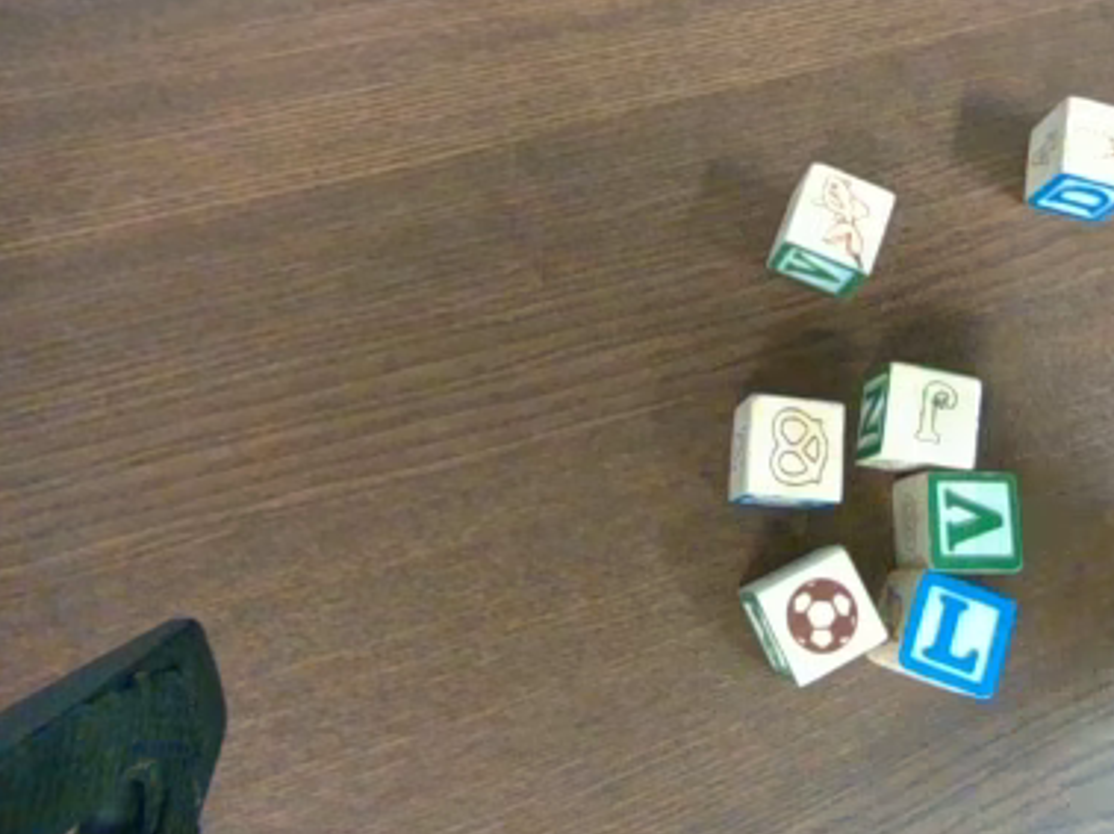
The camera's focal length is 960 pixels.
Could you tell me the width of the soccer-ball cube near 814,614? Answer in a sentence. Width-wise, the soccer-ball cube near 814,614 comes in at 0.036 m.
